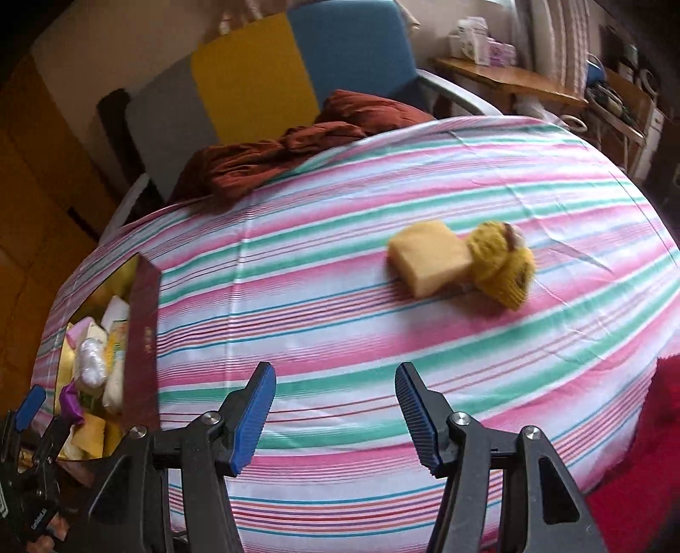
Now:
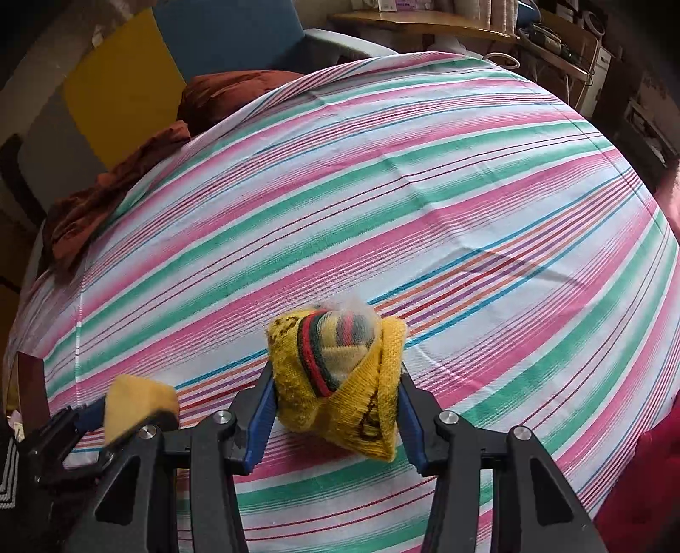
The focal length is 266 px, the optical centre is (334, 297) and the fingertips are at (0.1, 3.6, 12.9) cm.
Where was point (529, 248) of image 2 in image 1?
[583, 247]
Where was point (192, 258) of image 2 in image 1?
[390, 213]
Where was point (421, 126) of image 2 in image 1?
[526, 172]
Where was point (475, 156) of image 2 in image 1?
[556, 195]
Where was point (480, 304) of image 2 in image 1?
[560, 266]
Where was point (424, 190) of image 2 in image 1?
[529, 207]
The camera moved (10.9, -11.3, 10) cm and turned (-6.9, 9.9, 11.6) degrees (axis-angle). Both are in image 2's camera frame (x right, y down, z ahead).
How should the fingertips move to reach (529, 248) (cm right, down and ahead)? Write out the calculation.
Match in image 1: (583, 247)
Lens distortion: too large to triangulate
Depth ~ 15.2 cm
Right of the camera ~ 14.2 cm
Down from the camera ~ -3.6 cm
Offset = (right, down, depth) - fingertips = (14.2, -3.6, 15.2) - (0.1, 3.6, 12.9) = (14.1, -7.2, 2.3) cm
Is that point where the fingertips would close? no
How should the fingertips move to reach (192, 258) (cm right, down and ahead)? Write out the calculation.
Match in image 1: (390, 213)
Lens distortion: too large to triangulate
Depth ~ 19.7 cm
Right of the camera ~ -11.9 cm
Down from the camera ~ -3.2 cm
Offset = (right, down, depth) - fingertips = (-11.9, -3.2, 19.7) - (0.1, 3.6, 12.9) = (-12.0, -6.8, 6.8) cm
Is that point where the fingertips would close? no
